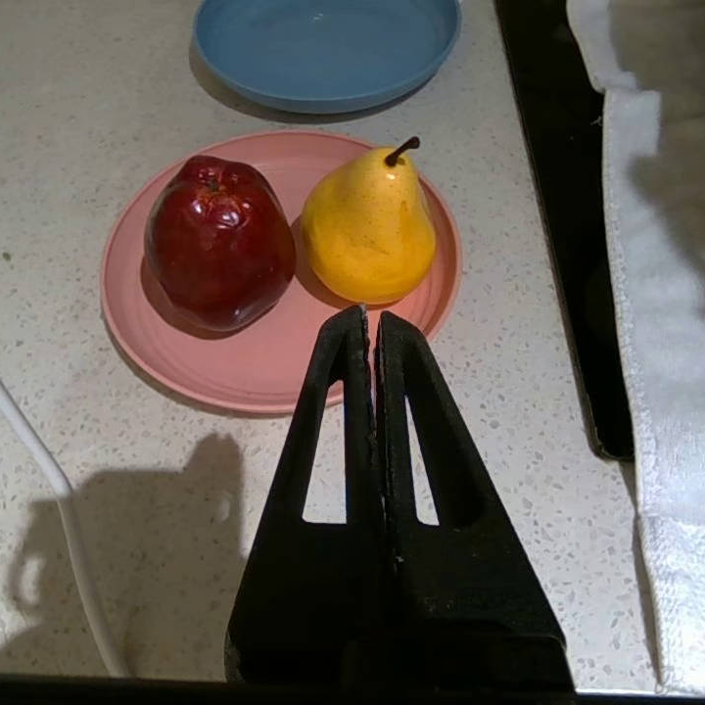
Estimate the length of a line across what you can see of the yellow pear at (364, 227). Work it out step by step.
Real size ≈ 6.4 cm
Edges: (303, 238), (431, 216)
Size in the image = √((431 − 303)² + (238 − 216)²) = 130 px
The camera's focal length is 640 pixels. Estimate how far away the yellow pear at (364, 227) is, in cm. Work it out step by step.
Depth = focal length × real size ÷ size in the image = 640 × 6.4 ÷ 130 = 31.5 cm
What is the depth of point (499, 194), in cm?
39.7
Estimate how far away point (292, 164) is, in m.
0.400
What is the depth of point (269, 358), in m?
0.329
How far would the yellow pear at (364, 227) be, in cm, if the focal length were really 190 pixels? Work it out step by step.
Depth = focal length × real size ÷ size in the image = 190 × 6.4 ÷ 130 = 9.4 cm
